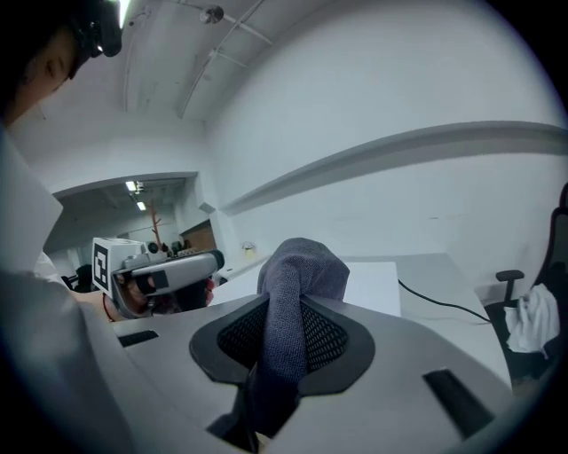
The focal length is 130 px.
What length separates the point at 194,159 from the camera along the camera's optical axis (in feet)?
5.775

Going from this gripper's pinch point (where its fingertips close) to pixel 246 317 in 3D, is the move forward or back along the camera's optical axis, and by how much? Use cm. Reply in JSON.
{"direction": "back", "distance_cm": 3.5}

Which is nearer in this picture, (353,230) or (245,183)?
(353,230)

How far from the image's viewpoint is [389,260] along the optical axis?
75.1cm

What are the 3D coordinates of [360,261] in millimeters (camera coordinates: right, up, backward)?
(550, -233, -868)

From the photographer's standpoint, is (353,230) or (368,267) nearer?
(368,267)

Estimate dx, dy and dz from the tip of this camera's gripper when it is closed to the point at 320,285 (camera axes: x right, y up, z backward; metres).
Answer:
(0.040, 0.002, -0.007)

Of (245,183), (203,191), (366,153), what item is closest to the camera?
(366,153)

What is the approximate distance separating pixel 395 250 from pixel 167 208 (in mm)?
7219

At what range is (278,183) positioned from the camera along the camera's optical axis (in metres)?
1.297

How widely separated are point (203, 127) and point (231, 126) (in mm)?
1005

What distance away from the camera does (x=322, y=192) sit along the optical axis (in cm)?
102.9

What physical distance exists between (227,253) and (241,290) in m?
1.824

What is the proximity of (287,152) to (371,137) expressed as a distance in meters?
0.623

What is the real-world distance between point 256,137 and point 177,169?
4.446ft

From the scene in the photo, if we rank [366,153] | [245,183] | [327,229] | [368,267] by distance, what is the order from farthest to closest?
[245,183], [327,229], [366,153], [368,267]

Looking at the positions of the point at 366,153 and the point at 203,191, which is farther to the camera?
the point at 203,191

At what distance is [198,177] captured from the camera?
1.887 m

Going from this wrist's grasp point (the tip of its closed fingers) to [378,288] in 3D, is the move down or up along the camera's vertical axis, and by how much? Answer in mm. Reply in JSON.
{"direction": "down", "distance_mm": 64}

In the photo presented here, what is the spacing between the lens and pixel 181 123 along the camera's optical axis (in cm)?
153.8

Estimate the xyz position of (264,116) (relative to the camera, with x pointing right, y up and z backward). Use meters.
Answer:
(-0.187, 1.065, -1.048)

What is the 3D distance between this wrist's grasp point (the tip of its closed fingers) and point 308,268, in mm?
34

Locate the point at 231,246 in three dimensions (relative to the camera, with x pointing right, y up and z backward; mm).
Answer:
(-825, -289, -2014)

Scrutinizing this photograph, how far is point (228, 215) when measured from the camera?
2051 millimetres

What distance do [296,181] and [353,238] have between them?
67.7cm

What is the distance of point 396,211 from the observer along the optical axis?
0.712 meters

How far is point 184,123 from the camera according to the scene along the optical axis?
157.2 cm
